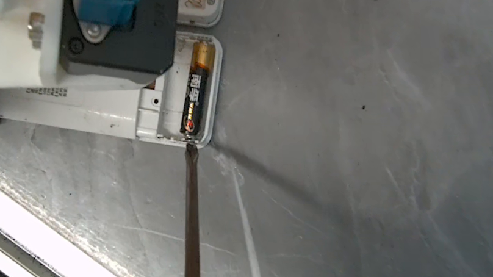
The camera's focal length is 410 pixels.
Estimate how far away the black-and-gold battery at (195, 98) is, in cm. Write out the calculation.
Physical size ≈ 4.6 cm
Edge pixels: (190, 137), (205, 41)
Size in pixels = √((205 − 190)² + (137 − 41)²) = 97 px
Depth = focal length × physical size ÷ size in pixels = 410 × 4.6 ÷ 97 = 19.4 cm
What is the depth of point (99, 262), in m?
0.213
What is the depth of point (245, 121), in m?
0.212
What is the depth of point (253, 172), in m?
0.210
